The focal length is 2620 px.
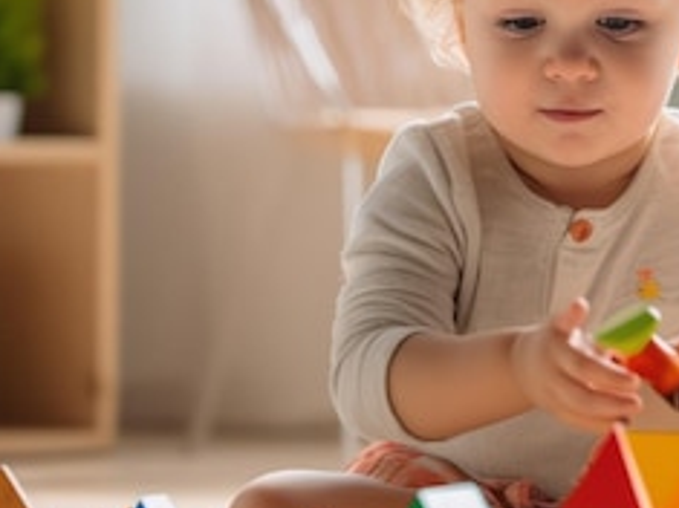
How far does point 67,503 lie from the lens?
248 centimetres

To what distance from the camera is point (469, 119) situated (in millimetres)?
1755

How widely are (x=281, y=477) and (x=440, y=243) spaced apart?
7.1 inches

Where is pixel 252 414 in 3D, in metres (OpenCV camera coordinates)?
(-0.11, 0.21, 3.49)

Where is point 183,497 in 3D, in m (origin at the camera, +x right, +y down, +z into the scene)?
(-0.15, 0.23, 2.55)

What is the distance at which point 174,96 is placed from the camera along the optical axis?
11.5 ft

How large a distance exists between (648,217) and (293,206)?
1821 millimetres

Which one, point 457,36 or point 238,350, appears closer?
point 457,36

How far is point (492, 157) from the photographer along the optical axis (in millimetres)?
1722

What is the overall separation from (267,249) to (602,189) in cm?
179

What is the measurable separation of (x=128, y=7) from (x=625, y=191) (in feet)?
6.14

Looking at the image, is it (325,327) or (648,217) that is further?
(325,327)

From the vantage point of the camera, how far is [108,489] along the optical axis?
266cm

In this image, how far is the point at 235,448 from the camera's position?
3227 millimetres

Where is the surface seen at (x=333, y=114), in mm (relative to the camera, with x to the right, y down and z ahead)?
(-7, -163, 3052)

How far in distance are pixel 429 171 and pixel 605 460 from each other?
45 centimetres

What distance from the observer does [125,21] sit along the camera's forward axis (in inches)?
138

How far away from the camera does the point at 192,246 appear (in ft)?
11.6

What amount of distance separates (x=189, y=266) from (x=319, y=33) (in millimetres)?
562

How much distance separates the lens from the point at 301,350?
137 inches

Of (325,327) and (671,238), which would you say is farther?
(325,327)
